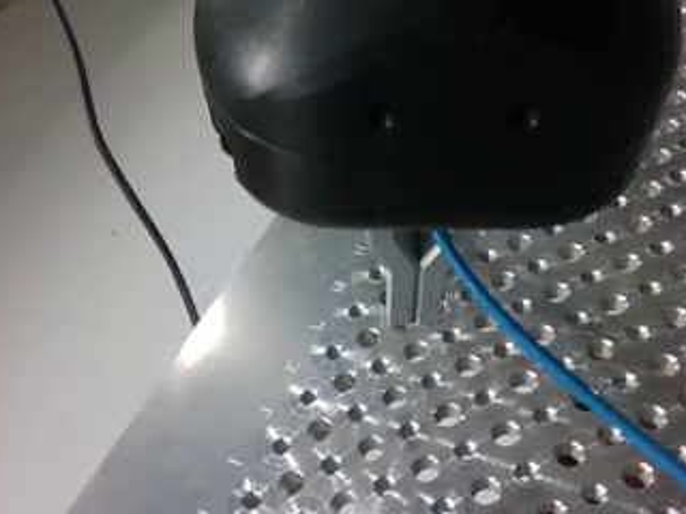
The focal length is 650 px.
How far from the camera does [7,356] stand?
4.103ft

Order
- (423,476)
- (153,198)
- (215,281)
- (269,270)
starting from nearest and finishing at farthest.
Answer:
(423,476)
(269,270)
(215,281)
(153,198)

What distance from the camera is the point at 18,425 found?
1138mm

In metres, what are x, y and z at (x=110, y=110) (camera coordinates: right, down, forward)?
(-0.615, -0.388, 1.770)

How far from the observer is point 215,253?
4.274ft

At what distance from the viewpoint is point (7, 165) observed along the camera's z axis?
1.703m

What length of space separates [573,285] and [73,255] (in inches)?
52.33

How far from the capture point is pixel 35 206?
5.093 feet

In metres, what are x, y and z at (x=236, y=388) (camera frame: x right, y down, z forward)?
(-0.040, 0.050, 0.245)

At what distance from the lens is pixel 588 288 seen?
236 mm

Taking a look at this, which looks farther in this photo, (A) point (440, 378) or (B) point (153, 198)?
(B) point (153, 198)

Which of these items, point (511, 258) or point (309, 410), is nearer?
point (309, 410)

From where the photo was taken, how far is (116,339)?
121.3cm

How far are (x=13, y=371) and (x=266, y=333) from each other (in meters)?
1.136

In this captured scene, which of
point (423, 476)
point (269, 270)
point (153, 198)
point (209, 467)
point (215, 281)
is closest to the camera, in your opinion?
point (423, 476)

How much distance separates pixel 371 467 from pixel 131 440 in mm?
92

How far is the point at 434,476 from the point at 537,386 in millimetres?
46

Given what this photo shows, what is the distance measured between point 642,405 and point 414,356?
7.7 centimetres

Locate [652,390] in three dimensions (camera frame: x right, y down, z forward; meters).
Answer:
(0.099, 0.043, 0.205)

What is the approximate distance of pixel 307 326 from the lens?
256mm

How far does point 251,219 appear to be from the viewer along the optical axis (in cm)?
134.7

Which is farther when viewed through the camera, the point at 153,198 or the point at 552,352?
the point at 153,198

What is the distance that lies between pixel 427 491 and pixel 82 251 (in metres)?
1.333
